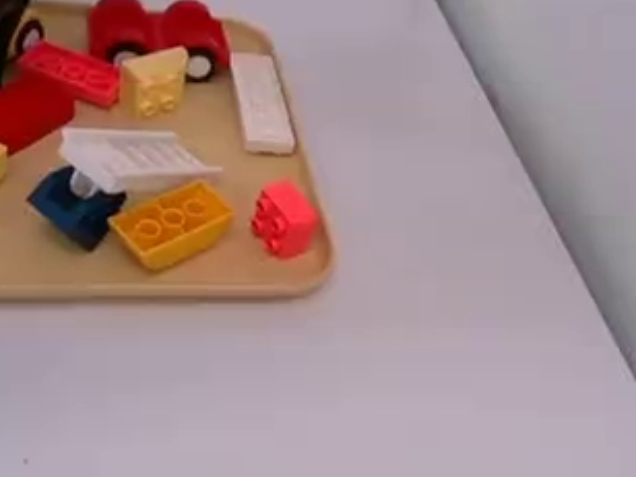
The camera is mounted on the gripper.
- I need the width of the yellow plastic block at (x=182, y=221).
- Maybe 0.038 metres.
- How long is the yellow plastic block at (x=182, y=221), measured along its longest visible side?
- Maybe 0.063 metres.
